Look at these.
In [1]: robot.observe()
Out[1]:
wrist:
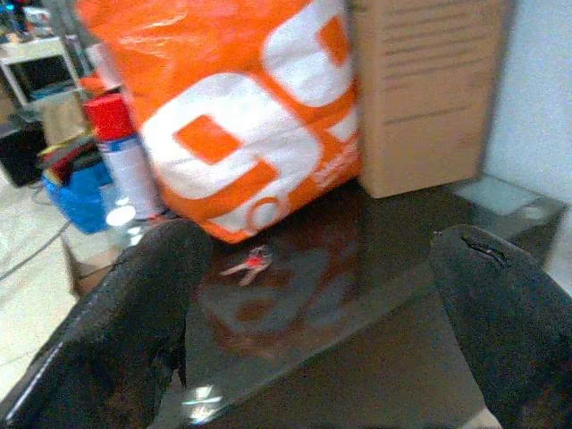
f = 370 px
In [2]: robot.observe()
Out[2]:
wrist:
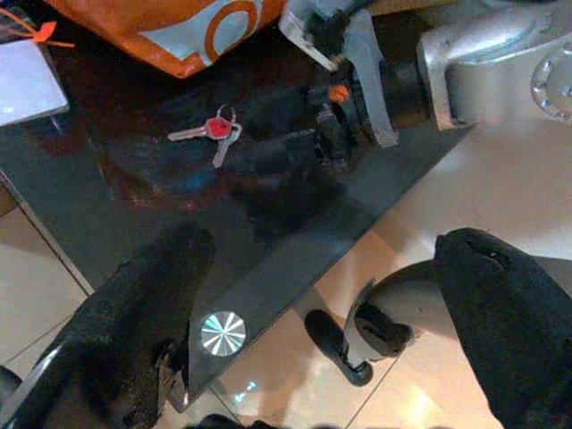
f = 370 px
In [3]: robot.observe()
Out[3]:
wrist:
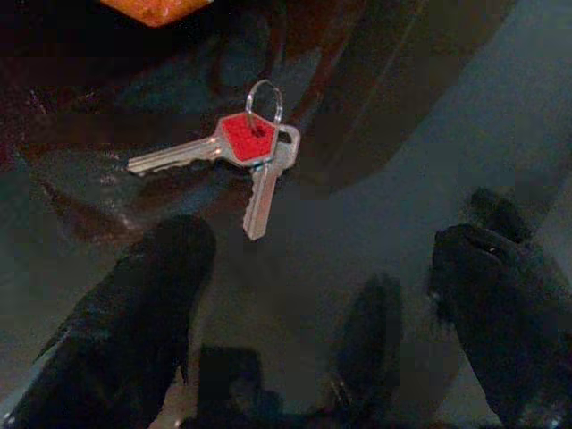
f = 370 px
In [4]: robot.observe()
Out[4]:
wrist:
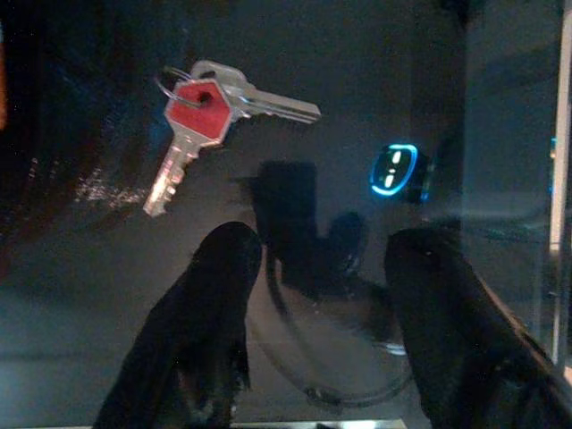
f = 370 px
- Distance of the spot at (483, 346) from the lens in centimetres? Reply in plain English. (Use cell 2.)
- It's about 7.6 cm away.
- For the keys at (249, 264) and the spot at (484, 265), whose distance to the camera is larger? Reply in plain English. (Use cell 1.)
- I think the keys at (249, 264).
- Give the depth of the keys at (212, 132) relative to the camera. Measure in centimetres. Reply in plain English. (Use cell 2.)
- Depth: 28.9 cm.
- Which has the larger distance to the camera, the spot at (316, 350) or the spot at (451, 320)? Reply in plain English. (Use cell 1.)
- The spot at (316, 350) is deeper.
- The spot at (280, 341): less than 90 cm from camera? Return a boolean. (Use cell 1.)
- True
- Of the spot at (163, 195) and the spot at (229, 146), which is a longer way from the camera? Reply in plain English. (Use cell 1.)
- The spot at (163, 195) is further away.
